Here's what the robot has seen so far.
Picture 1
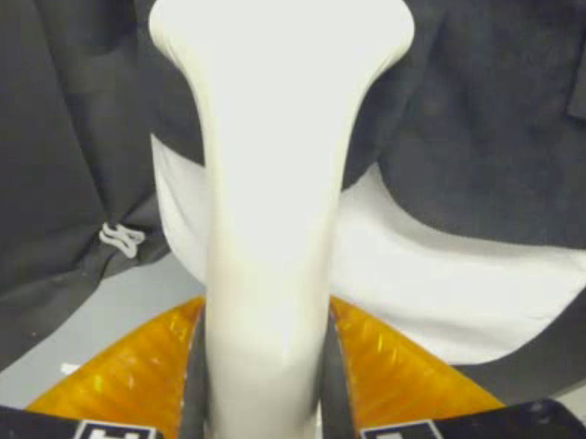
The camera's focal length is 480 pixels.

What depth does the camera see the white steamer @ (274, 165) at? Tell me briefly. That's 13.0 cm.
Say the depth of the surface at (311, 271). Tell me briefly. Maybe 12.8 cm.
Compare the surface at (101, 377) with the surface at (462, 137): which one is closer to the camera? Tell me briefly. The closer one is the surface at (101, 377).
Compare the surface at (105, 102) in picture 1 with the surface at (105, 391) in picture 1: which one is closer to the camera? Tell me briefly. The closer one is the surface at (105, 391) in picture 1.
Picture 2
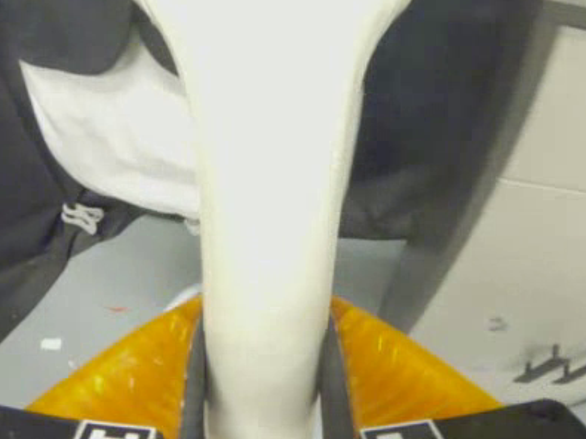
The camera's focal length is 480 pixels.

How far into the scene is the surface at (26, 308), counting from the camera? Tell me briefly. Depth: 130.7 cm.
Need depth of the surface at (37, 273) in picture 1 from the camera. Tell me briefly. About 120.6 cm from the camera.
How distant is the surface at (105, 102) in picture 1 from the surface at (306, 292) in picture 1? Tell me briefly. Close to 107.9 cm.
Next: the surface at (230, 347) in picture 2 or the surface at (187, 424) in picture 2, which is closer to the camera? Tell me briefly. Closer: the surface at (187, 424) in picture 2
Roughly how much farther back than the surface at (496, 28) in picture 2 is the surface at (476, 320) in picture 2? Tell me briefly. Around 23.6 cm, I think.
